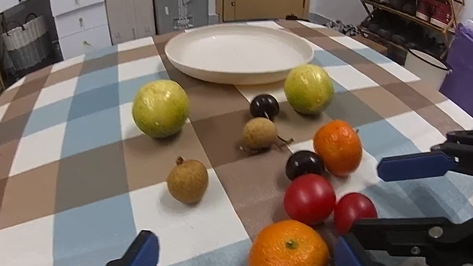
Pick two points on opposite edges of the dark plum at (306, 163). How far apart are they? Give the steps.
True size ≈ 2.7 cm
Edges: (285, 167), (322, 160)
Size in the image = √((322 - 285)² + (167 - 160)²) = 38 px
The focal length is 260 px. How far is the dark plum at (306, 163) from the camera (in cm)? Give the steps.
Distance from the camera = focal length × true size / size in the image = 260 × 2.7 / 38 = 18.5 cm
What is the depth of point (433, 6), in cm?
96.7
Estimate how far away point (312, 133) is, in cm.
23.6
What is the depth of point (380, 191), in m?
0.187
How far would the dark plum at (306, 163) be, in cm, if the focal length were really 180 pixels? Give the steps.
Distance from the camera = focal length × true size / size in the image = 180 × 2.7 / 38 = 12.8 cm
